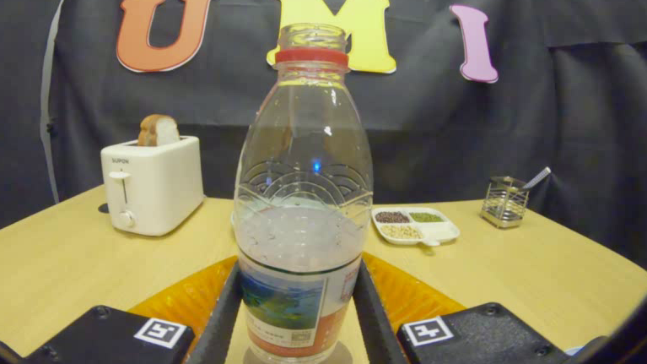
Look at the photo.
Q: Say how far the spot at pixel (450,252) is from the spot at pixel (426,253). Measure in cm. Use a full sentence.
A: distance from the spot at pixel (450,252) to the spot at pixel (426,253) is roughly 5.0cm
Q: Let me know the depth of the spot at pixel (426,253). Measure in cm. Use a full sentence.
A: In camera coordinates, the spot at pixel (426,253) has a depth of 42.3cm.
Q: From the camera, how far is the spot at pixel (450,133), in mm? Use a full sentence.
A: The spot at pixel (450,133) has a depth from the camera of 728mm.
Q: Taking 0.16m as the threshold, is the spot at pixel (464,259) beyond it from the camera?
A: yes
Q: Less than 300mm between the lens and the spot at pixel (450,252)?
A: no
